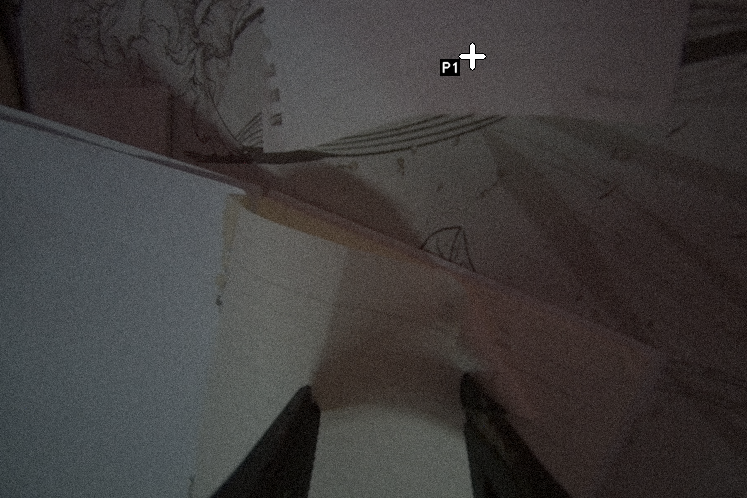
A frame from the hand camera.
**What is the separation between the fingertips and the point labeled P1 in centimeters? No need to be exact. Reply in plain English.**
The distance separating the point labeled P1 from the fingertips is 11 centimeters.

